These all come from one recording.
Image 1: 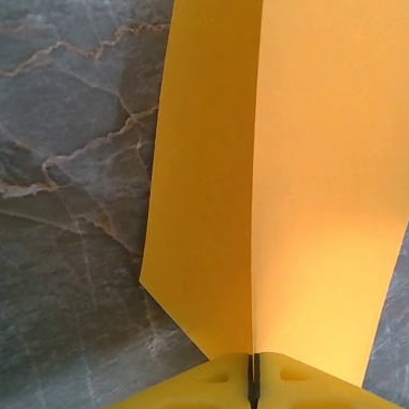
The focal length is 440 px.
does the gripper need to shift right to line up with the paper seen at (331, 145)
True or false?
true
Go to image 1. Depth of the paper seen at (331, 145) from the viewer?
It's about 0.117 m away.
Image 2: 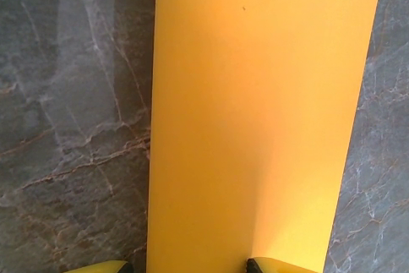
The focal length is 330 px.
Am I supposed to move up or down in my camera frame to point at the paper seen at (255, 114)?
Shift up, then it points at the paper seen at (255, 114).
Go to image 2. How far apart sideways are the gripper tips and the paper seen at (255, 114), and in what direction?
Close to 0.017 m to the right.
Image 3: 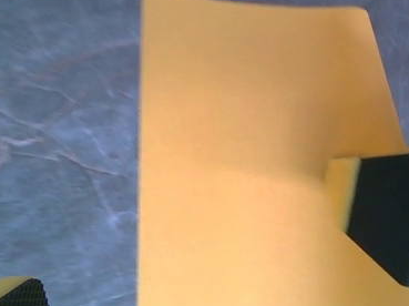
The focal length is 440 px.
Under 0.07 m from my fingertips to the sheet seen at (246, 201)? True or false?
false
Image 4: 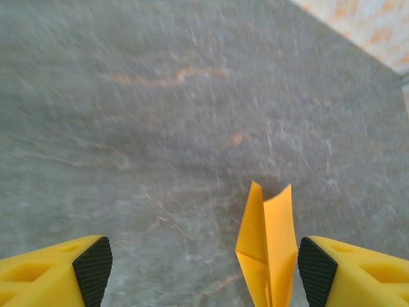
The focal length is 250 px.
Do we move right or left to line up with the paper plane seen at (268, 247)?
Confirmed: right.
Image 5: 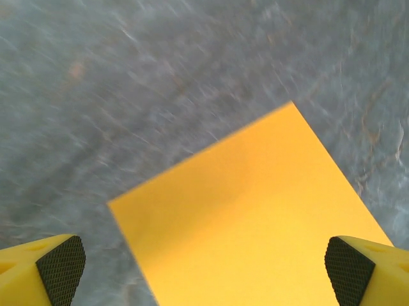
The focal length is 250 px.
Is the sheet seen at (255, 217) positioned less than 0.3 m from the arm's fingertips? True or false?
true
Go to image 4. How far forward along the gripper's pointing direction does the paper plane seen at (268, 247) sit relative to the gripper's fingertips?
It's 0.158 m.
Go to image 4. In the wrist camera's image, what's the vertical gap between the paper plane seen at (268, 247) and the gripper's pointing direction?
Nudge it 0.163 m down.
